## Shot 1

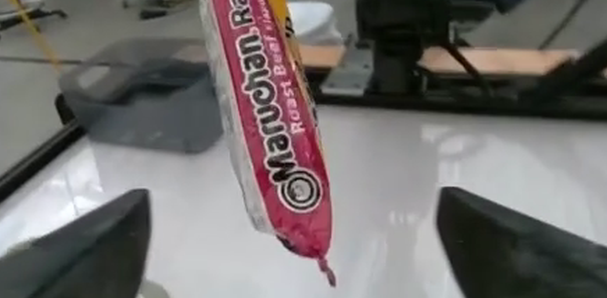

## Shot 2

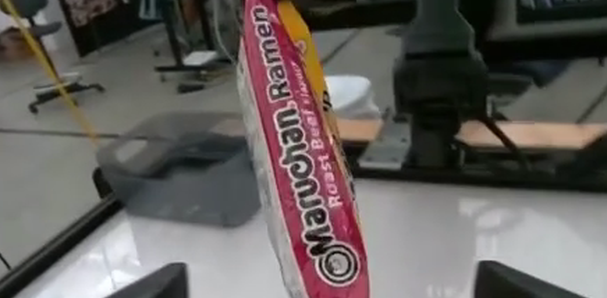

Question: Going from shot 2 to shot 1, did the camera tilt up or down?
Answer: down

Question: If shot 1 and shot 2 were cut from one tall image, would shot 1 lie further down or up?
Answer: down

